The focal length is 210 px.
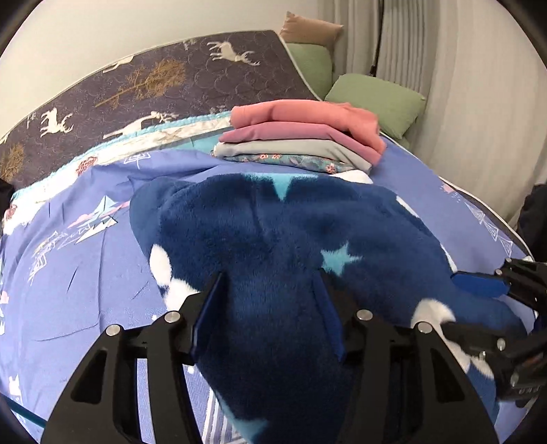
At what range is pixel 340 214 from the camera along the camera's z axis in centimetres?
14.3

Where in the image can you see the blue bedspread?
[82, 274]

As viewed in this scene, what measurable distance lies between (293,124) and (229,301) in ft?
0.928

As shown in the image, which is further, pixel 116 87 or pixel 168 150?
pixel 116 87

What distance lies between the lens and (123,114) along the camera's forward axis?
636 millimetres

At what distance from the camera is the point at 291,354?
86mm

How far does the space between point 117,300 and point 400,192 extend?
40.4cm

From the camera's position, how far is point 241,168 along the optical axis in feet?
1.133

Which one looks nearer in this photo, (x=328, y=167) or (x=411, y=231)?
(x=411, y=231)

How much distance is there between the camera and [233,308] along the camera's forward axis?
0.099 m

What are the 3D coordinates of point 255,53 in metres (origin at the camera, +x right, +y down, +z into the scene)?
(-0.092, -0.879, 0.850)

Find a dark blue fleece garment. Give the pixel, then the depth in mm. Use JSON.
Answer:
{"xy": [280, 233], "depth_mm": 130}

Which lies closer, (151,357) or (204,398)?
(151,357)

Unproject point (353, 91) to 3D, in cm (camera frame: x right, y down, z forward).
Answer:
(43.5, -71.1, 93.8)

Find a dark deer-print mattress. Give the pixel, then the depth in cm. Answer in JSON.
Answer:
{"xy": [151, 84], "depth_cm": 69.0}

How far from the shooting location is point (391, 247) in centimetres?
12.2

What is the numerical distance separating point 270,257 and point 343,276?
0.141 ft

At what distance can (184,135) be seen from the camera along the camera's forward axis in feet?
1.986

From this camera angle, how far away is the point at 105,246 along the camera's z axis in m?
0.208

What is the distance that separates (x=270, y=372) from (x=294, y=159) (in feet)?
0.983
